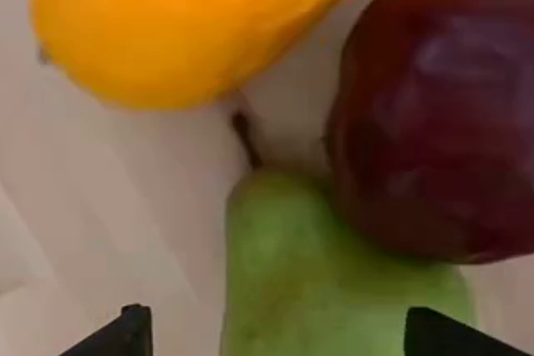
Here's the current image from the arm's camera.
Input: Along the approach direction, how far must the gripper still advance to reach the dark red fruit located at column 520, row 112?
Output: Around 1.4 centimeters
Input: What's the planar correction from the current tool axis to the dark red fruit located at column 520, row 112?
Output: Right by 4.7 centimeters / up by 4.1 centimeters
